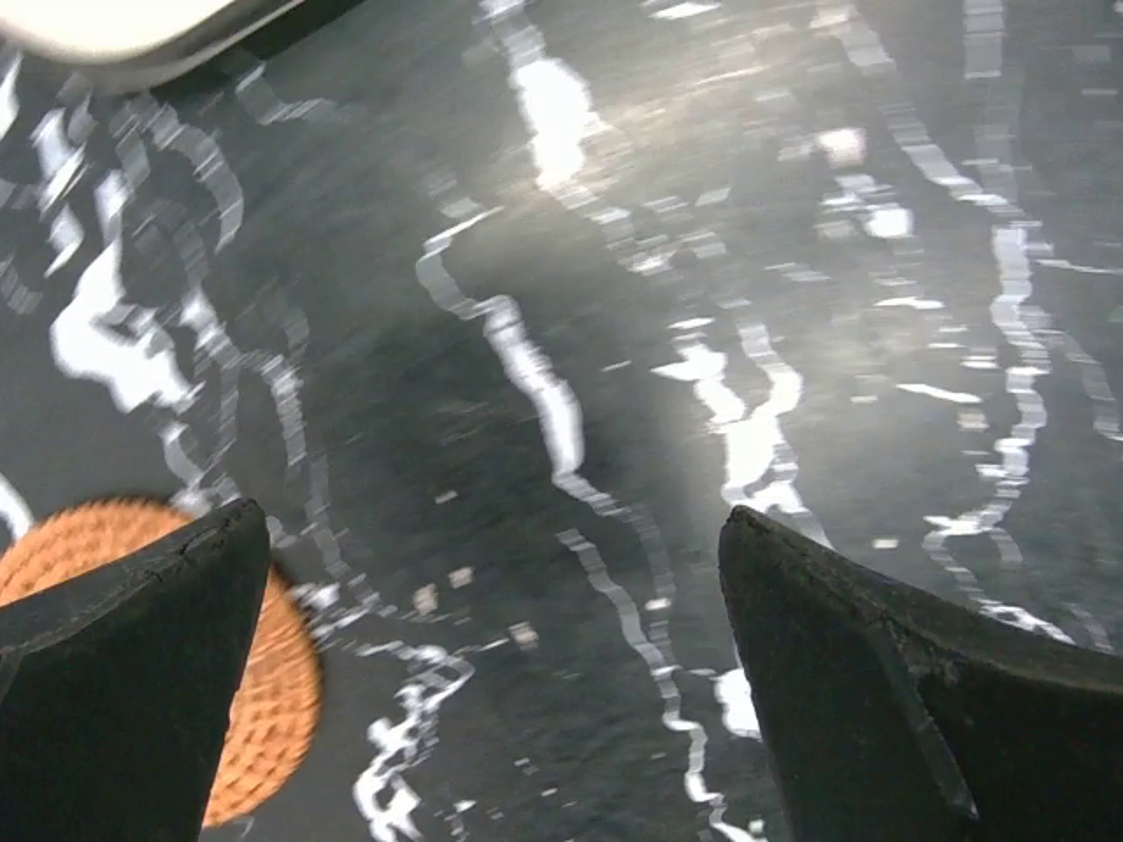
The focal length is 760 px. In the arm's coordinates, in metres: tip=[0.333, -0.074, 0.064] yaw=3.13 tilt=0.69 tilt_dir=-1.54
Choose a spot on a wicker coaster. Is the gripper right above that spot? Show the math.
Wicker coaster: at (97, 534)
Where the gripper would land: (501, 461)
Error right in the picture ≈ -0.108 m
Error up in the picture ≈ -0.019 m
Picture right, in the arm's axes = (cos(yaw), sin(yaw)) = (cos(3.13), sin(3.13)) = (-1.000, 0.012)
Picture up, in the arm's axes = (-sin(yaw), cos(yaw)) = (-0.012, -1.000)
Move = error right · picture right + error up · picture up = -0.108 · (-1.000, 0.012) + (-0.019) · (-0.012, -1.000) = (0.108, 0.018) m
Target = tip + move = (0.333, -0.074) + (0.108, 0.018) = (0.441, -0.056) m
Distance to move = √(0.108² + 0.018²) = 0.109 m
Lined up (within 0.02 m)? 0.109 ≥ 0.02, so no
